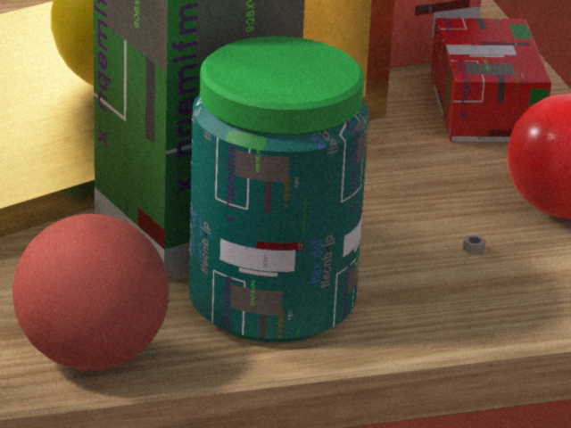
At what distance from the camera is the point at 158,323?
858mm

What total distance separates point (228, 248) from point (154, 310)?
47 mm

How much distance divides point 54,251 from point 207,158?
7.7 cm

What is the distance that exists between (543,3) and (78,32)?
209.3cm

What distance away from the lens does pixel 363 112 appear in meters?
0.88

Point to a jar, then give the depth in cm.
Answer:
(277,187), 85.4 cm

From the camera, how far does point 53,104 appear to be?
105.8 cm

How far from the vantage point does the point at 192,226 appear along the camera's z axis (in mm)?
897

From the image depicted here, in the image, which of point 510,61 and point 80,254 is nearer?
point 80,254

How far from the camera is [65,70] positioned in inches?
43.06

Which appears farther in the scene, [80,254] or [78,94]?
[78,94]

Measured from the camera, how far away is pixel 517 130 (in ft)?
3.26

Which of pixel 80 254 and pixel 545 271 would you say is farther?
pixel 545 271

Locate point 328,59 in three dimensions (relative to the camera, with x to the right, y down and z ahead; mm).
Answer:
(19, -67, 879)

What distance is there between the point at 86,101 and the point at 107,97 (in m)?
0.12

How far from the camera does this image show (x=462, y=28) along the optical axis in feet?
3.65

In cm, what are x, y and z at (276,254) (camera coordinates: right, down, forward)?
(-0.4, 1.7, 87.0)

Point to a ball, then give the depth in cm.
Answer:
(90, 292), 83.4 cm

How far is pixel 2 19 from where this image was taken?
3.768 ft
